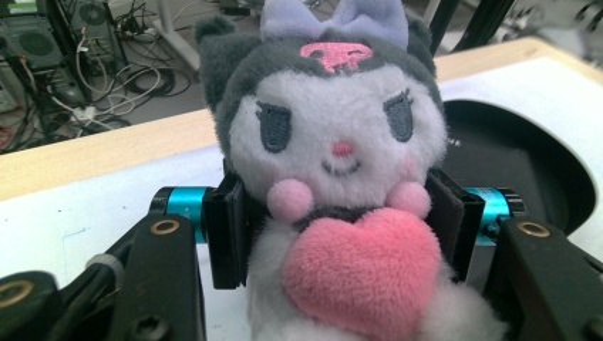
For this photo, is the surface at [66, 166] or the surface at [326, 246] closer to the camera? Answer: surface at [326, 246]
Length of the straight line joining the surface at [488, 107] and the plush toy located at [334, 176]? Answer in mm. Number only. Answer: 306
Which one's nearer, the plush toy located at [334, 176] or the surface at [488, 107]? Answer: plush toy located at [334, 176]
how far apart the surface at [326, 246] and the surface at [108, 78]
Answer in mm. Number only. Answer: 1532
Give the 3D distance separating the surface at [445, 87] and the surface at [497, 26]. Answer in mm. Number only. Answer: 1076
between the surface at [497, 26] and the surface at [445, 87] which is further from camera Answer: surface at [497, 26]
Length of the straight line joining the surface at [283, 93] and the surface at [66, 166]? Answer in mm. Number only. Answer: 259
